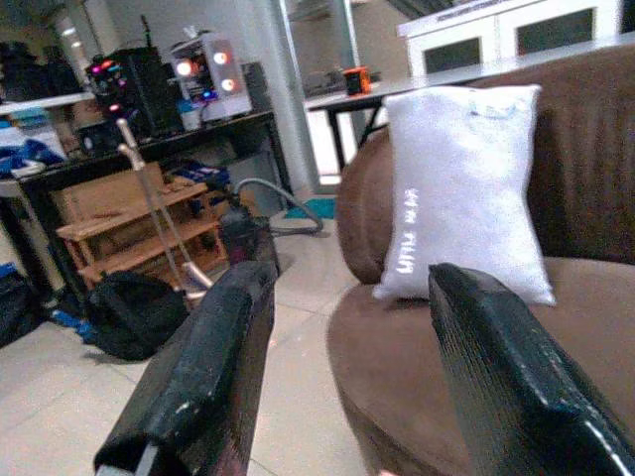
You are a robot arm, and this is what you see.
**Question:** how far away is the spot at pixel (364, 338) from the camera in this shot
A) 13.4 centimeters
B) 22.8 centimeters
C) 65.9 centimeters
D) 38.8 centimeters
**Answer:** C

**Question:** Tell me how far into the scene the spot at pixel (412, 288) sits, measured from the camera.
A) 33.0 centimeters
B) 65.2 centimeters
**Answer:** B

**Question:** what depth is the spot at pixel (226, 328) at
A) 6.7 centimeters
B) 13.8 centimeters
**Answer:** A

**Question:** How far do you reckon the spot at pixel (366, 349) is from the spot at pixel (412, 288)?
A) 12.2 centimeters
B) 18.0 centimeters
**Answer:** A

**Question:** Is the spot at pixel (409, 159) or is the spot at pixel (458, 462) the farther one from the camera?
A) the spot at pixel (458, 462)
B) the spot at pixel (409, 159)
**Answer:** B

